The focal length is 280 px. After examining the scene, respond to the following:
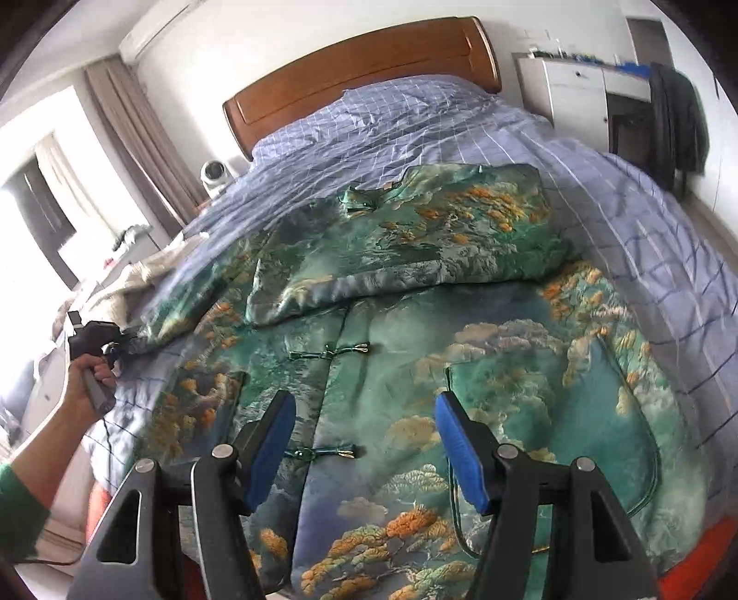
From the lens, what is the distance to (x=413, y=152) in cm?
64.4

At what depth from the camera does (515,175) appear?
307mm

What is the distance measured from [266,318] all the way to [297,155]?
1127 mm

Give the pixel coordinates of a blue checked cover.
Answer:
[636, 221]

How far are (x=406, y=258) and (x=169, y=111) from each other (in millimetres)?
2638

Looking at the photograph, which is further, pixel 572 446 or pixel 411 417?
pixel 411 417

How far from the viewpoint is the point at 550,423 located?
0.15m

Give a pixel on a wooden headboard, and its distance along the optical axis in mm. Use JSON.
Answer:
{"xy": [360, 74], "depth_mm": 1233}

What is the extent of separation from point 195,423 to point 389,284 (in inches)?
9.94

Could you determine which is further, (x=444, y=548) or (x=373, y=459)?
(x=373, y=459)

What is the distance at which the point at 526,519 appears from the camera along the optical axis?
4.6 centimetres

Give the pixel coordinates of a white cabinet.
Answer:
[572, 92]

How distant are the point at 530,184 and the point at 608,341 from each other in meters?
0.23

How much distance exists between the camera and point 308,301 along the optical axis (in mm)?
312

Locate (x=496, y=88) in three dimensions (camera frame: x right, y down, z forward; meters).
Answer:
(0.761, -1.353, 1.138)

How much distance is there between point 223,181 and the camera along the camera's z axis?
185.9 centimetres

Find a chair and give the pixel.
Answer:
(678,124)

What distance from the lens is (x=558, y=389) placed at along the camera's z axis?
6.24 inches

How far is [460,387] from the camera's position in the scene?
7.53 inches

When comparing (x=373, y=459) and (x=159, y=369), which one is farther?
(x=159, y=369)

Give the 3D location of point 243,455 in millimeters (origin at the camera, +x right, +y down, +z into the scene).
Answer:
(-36, 41, 72)
